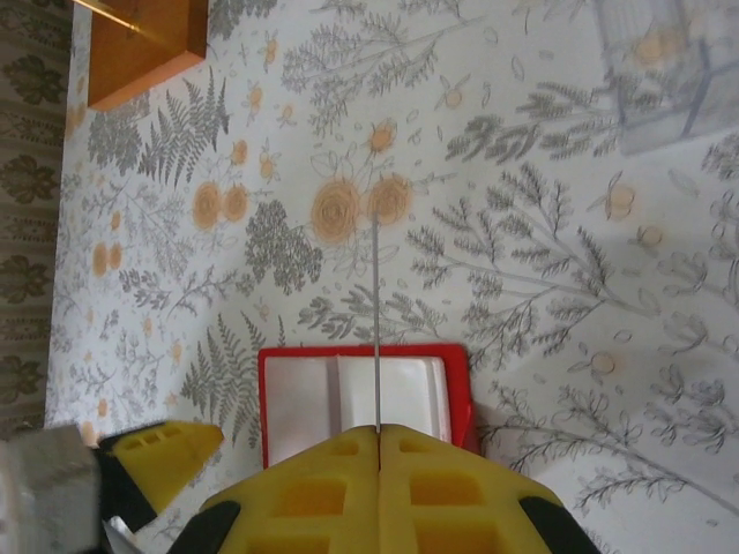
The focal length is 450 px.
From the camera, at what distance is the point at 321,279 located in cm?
28.9

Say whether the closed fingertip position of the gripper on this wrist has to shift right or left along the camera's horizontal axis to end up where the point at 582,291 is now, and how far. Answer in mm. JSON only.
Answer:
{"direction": "right", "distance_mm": 89}

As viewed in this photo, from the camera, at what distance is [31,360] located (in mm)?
642

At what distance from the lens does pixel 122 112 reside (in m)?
0.486

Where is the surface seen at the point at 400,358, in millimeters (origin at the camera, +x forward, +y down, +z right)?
(240, 43, 14)

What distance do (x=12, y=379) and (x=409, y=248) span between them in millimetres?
666

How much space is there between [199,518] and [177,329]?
0.366 meters

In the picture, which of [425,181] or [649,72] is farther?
[425,181]

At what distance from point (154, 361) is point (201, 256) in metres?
0.121

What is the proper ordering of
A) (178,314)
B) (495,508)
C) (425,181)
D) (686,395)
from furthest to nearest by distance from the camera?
1. (178,314)
2. (425,181)
3. (686,395)
4. (495,508)

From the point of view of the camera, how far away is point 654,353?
176 mm

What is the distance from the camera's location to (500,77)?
0.220 metres

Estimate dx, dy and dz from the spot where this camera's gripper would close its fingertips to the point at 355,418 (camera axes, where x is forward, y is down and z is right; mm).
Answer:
(171, 48, -12)

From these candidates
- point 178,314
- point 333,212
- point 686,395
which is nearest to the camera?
point 686,395

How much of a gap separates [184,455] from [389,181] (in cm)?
21.4

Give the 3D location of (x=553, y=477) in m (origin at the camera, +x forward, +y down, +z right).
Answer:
(0.195, 0.088, 0.079)

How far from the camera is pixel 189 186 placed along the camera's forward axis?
1.290 ft

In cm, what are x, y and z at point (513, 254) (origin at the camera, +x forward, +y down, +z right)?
(21.3, -1.0, 6.6)

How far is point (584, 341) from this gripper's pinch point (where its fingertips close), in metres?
0.133

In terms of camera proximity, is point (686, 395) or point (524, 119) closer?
point (686, 395)

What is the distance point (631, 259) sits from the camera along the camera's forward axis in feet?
0.598

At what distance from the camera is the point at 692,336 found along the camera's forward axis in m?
0.168

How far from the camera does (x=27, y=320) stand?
637mm

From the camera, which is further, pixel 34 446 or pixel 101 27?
pixel 101 27

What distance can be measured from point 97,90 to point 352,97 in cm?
36.5

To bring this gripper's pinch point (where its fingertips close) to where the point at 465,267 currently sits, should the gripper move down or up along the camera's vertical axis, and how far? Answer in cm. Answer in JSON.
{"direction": "up", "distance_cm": 4.0}

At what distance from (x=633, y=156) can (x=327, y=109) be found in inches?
7.28
